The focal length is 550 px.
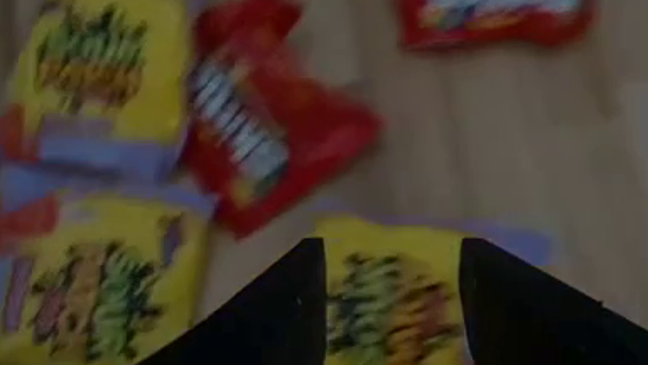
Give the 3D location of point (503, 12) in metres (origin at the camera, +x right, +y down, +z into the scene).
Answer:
(0.071, -0.067, 0.211)

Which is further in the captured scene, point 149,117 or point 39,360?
point 149,117

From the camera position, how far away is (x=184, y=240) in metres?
0.190

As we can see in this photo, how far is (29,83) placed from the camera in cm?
19.9

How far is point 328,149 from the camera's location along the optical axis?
0.640 feet

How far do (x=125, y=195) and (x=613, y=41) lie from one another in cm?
19.8

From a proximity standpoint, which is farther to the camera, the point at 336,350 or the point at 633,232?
the point at 633,232

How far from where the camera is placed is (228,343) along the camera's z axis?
0.065 metres

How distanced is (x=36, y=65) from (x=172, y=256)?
86mm

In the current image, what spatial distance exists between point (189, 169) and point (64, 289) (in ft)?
0.188

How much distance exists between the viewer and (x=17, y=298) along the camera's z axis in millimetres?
182

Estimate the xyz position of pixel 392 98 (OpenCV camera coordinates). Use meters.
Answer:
(0.027, -0.033, 0.212)

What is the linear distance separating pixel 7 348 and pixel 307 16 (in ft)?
0.520

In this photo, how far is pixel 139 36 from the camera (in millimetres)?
202

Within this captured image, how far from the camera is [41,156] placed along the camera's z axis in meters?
0.197

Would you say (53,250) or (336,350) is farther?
(53,250)

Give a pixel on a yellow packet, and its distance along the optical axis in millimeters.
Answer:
(390,316), 165 millimeters

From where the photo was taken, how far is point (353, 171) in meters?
0.206
